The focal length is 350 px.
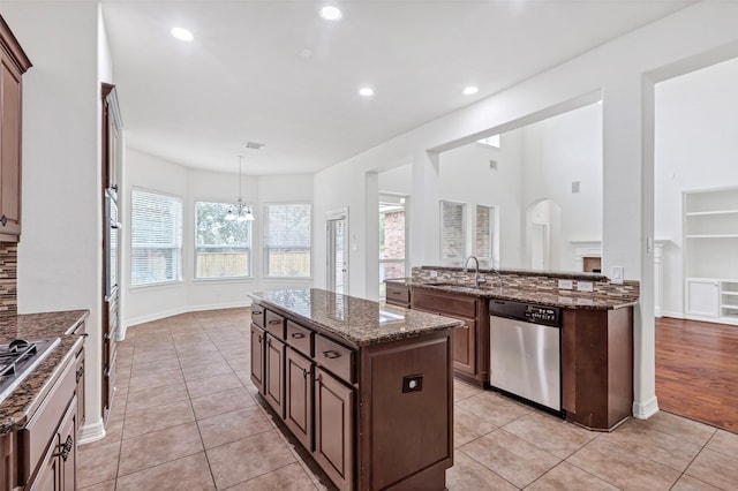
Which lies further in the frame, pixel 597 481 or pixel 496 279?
pixel 496 279

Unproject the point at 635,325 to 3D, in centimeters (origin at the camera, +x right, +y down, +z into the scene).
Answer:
(203, 61, 270)

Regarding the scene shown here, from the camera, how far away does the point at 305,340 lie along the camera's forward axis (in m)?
2.12

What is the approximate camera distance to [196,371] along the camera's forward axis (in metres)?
3.77

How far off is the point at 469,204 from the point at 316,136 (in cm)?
380

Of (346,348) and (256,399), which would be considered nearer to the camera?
(346,348)

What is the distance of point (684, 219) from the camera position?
6195 mm

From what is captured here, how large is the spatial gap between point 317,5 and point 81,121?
174cm

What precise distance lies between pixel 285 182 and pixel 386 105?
4306 millimetres

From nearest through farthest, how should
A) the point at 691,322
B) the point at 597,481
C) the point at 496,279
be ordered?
1. the point at 597,481
2. the point at 496,279
3. the point at 691,322

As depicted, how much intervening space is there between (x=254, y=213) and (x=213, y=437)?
594cm

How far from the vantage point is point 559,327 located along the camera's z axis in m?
2.62

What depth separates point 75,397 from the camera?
166cm

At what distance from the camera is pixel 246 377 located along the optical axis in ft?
11.8

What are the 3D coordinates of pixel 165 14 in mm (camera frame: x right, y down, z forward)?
(-1426, -1620, 2486)

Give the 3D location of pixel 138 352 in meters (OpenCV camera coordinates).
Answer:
(-2.86, 1.33, 4.41)

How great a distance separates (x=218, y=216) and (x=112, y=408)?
202 inches

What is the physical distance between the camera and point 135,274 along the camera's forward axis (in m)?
5.98

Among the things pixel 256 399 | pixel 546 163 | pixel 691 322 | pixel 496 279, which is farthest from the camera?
pixel 546 163

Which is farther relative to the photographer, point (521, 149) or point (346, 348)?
point (521, 149)

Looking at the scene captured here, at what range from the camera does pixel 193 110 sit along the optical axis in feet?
13.8

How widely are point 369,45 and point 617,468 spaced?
3356 millimetres

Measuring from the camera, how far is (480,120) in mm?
3975
